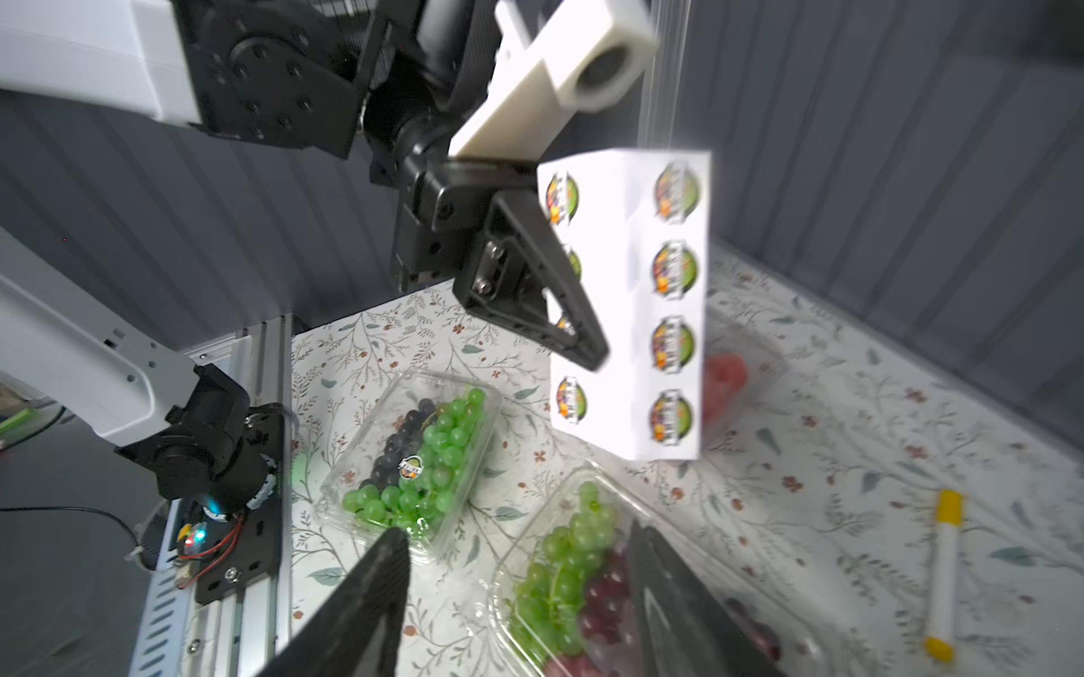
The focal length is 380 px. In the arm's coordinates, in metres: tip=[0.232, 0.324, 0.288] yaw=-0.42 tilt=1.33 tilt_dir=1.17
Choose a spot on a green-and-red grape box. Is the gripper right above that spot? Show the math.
Green-and-red grape box: at (577, 580)
Where the gripper would land: below the picture
Gap right in the picture ≈ 0.018 m
Gap up in the picture ≈ 0.067 m
Picture right, in the arm's axes = (cos(yaw), sin(yaw)) = (cos(-0.42), sin(-0.42)) = (0.913, -0.408)
Picture up, in the arm's axes = (-sin(yaw), cos(yaw)) = (0.408, 0.913)
Move = gap right × picture right + gap up × picture up = 0.018 × (0.913, -0.408) + 0.067 × (0.408, 0.913) = (0.044, 0.054) m
New position = tip + move = (0.232, 0.324) + (0.044, 0.054) = (0.276, 0.378) m
Length of the move = √(0.044² + 0.054²) = 0.070 m
Lined up (within 0.02 m)? 0.070 ≥ 0.02, so no
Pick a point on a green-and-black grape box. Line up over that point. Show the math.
Green-and-black grape box: at (411, 457)
Where the gripper would land: below the picture
Gap right in the picture ≈ -0.137 m
Gap up in the picture ≈ 0.171 m
Picture right, in the arm's axes = (cos(yaw), sin(yaw)) = (cos(-0.42), sin(-0.42)) = (0.913, -0.408)
Picture up, in the arm's axes = (-sin(yaw), cos(yaw)) = (0.408, 0.913)
Move = gap right × picture right + gap up × picture up = -0.137 × (0.913, -0.408) + 0.171 × (0.408, 0.913) = (-0.055, 0.212) m
New position = tip + move = (0.232, 0.324) + (-0.055, 0.212) = (0.177, 0.536) m
Length of the move = √((-0.055)² + 0.212²) = 0.219 m
Lined up already (within 0.02 m)? 0.219 ≥ 0.02, so no
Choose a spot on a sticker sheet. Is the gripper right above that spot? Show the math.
Sticker sheet: at (651, 281)
Where the gripper would land: below the picture
Gap right in the picture ≈ 0.050 m
Gap up in the picture ≈ 0.089 m
Picture right, in the arm's axes = (cos(yaw), sin(yaw)) = (cos(-0.42), sin(-0.42)) = (0.913, -0.408)
Picture up, in the arm's axes = (-sin(yaw), cos(yaw)) = (0.408, 0.913)
Move = gap right × picture right + gap up × picture up = 0.050 × (0.913, -0.408) + 0.089 × (0.408, 0.913) = (0.082, 0.061) m
New position = tip + move = (0.232, 0.324) + (0.082, 0.061) = (0.314, 0.385) m
Length of the move = √(0.082² + 0.061²) = 0.102 m
Lined up (within 0.02 m)? 0.102 ≥ 0.02, so no
